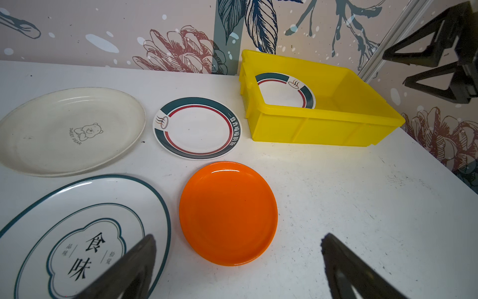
Q1. Would turning the camera left swing it toward or away from the smooth yellow plastic bin seen at column 352, row 117? Format: JSON
A1. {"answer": "away from"}

Q2. If I poke the smooth yellow plastic bin seen at column 352, row 117 on its left side, will it slide toward the centre of the photo? Format: JSON
A2. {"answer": "no"}

